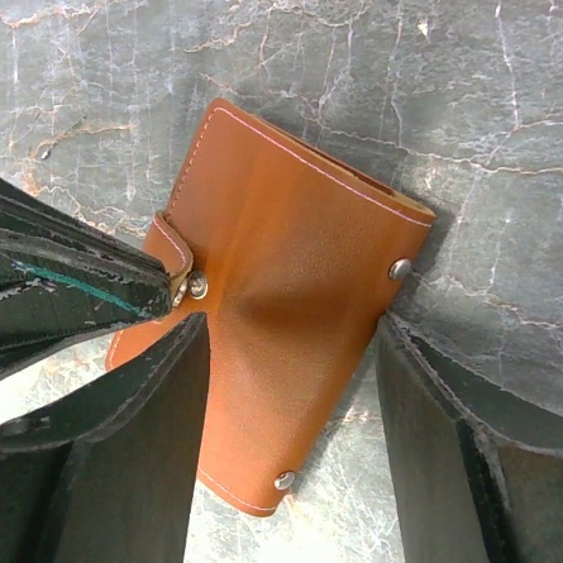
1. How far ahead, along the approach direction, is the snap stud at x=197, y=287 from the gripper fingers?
0.6 inches
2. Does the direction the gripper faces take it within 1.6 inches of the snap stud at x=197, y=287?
Yes
